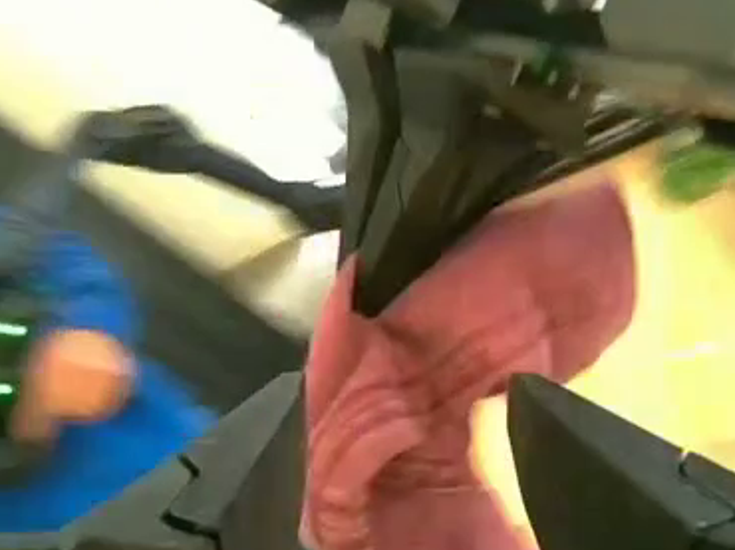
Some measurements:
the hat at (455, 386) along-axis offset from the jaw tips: 6.6 centimetres
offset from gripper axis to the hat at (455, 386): right 1.7 centimetres, down 3.5 centimetres
